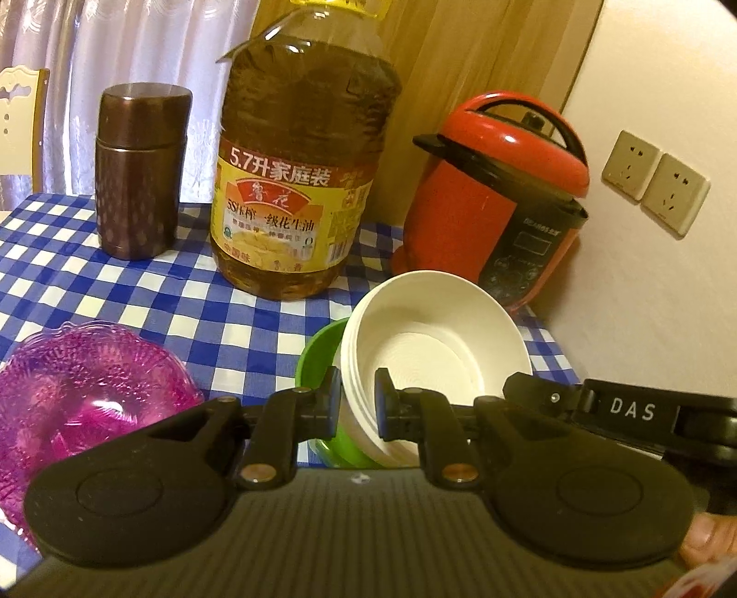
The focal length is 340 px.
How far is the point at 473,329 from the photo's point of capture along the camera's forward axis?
0.689 ft

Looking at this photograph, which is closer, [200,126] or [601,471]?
[601,471]

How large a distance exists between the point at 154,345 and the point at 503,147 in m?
0.362

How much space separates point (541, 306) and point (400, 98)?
1.290 feet

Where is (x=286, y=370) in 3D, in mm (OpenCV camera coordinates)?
(-67, 72, 300)

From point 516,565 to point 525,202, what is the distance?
328 mm

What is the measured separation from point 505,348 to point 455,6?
451mm

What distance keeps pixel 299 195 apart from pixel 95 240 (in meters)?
0.290

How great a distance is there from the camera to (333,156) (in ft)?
0.909

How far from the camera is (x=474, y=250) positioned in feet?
1.150

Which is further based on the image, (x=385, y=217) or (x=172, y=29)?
(x=172, y=29)

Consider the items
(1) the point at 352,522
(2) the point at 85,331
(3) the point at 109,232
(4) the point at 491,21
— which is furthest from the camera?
(4) the point at 491,21

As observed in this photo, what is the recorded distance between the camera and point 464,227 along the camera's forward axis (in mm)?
349

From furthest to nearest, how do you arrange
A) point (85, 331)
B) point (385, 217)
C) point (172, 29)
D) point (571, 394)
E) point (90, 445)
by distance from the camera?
point (172, 29), point (385, 217), point (85, 331), point (90, 445), point (571, 394)

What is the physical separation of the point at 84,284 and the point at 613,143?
71.8cm

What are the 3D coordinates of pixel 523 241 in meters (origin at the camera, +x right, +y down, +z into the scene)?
(0.170, -0.051, 0.325)

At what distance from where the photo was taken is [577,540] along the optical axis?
3.6cm

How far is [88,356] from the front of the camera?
20.0cm

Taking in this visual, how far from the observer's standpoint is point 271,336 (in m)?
0.327

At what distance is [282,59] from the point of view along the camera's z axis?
0.223m

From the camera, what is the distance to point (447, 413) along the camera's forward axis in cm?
8.9

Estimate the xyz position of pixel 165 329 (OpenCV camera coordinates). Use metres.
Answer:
(-0.185, 0.036, 0.288)
